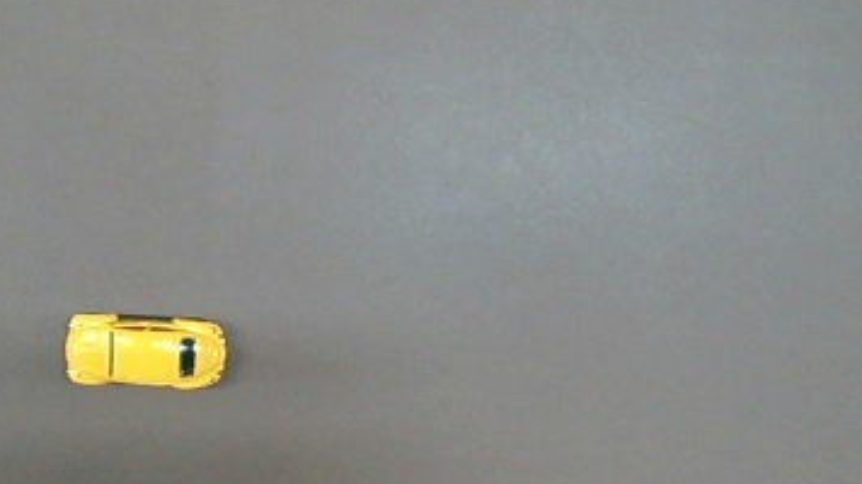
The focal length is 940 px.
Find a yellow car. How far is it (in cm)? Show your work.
Pixel: (115, 347)
Endpoints: (66, 347), (225, 355)
Size in the image = sqrt((225 - 66)^2 + (355 - 347)^2) = 159 px
Physical size: about 10.4 cm
Depth = focal length * physical size / size in the image = 940 * 10.4 / 159 = 61.5 cm
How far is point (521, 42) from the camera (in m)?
0.63
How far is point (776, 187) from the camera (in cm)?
62.9
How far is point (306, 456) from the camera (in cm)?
64.0
